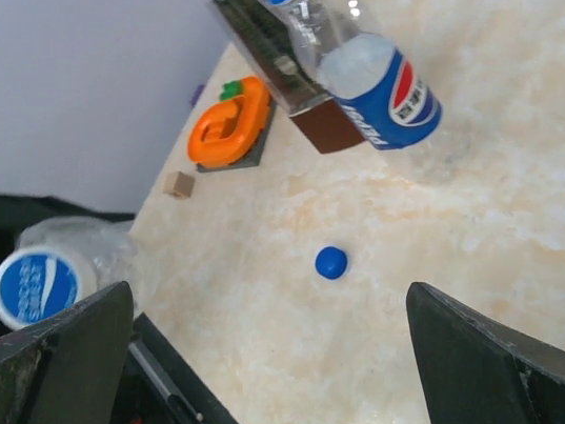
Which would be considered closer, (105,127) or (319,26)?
(319,26)

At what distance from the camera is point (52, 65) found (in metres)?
0.68

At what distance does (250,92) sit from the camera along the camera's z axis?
0.62 meters

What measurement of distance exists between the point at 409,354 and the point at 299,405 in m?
0.12

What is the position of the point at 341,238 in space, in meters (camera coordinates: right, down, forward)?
(0.057, 0.026, 0.444)

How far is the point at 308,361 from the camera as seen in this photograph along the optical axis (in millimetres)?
412

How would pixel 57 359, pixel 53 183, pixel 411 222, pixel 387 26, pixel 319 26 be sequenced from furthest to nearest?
pixel 53 183, pixel 387 26, pixel 411 222, pixel 319 26, pixel 57 359

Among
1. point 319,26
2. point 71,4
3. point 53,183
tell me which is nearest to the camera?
point 319,26

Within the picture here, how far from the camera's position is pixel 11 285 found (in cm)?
15.0

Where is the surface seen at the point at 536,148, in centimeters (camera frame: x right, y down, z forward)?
(19.5, -4.8, 34.9)

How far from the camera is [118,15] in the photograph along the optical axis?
718mm

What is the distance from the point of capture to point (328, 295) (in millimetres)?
427

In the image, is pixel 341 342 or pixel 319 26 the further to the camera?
pixel 341 342

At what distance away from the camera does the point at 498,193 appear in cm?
35.5

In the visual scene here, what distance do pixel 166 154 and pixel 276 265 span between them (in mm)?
423

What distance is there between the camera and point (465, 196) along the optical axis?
373 millimetres

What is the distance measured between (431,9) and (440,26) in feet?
0.10

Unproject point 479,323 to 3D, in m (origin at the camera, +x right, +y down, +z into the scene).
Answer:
(0.046, 0.026, 0.105)

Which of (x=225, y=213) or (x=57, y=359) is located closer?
(x=57, y=359)

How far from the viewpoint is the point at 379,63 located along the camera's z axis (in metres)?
0.29

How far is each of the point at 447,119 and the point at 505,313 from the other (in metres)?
0.18

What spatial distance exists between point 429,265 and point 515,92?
0.16 metres

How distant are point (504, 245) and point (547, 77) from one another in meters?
0.14
